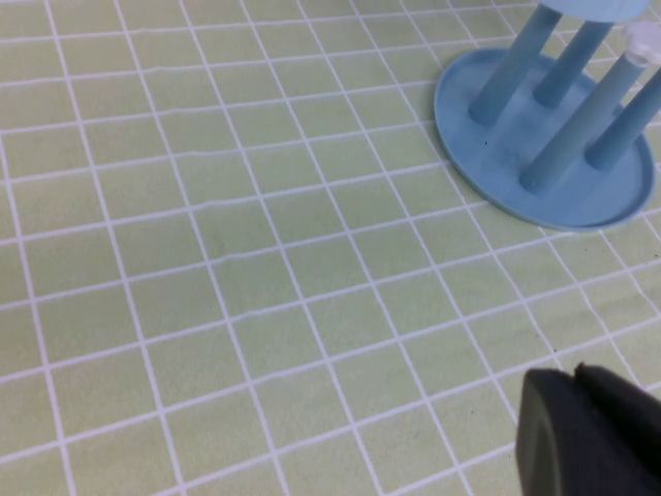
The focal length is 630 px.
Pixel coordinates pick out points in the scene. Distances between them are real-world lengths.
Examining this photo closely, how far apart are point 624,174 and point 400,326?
9.69 inches

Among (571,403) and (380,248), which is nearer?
(571,403)

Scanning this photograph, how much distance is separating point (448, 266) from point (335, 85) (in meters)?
0.173

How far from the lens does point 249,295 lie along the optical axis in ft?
1.224

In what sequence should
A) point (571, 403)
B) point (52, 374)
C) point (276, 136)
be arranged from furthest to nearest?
point (276, 136)
point (52, 374)
point (571, 403)

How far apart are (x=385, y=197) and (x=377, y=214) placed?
0.055ft

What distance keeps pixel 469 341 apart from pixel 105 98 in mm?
291

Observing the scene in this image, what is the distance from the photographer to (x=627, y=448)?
3.43 inches

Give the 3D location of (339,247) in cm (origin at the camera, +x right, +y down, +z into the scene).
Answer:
(0.4, -0.4, 40.5)

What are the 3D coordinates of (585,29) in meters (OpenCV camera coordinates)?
(0.189, -0.168, 0.475)

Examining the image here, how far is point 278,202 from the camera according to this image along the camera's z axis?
1.362 feet

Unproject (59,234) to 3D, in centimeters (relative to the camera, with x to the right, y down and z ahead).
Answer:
(-15.9, -1.2, 36.9)

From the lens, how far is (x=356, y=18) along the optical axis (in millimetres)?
537

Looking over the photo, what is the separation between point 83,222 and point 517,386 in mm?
277

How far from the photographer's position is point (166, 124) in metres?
0.431

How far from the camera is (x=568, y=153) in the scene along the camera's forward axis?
0.442 m

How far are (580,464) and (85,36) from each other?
0.470 meters

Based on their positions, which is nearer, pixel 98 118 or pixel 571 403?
pixel 571 403

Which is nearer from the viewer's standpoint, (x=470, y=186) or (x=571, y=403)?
(x=571, y=403)

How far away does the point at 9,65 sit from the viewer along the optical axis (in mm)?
429

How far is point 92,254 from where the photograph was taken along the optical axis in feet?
1.202

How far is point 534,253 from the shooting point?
0.438m

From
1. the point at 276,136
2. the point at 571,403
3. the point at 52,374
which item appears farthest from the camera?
the point at 276,136
